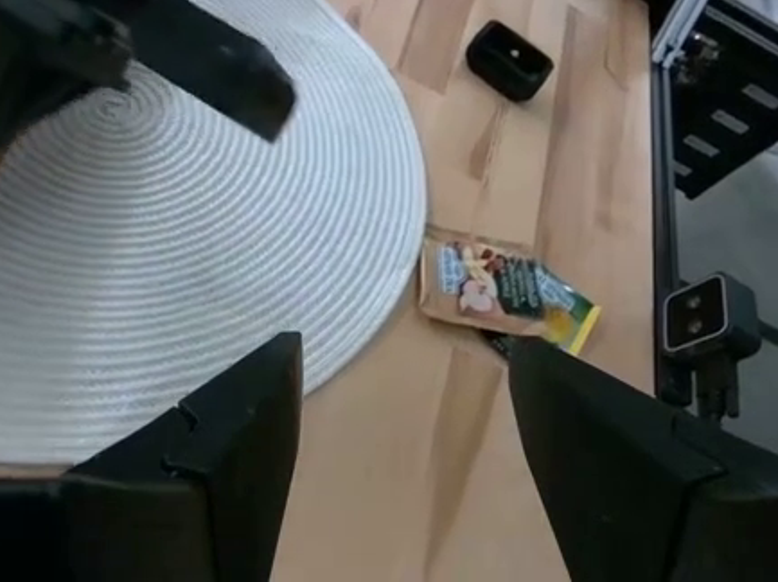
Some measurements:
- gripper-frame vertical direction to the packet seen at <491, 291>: Down.
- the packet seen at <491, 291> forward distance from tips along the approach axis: 21.0 cm.
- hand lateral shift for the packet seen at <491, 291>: Right 6.1 cm.
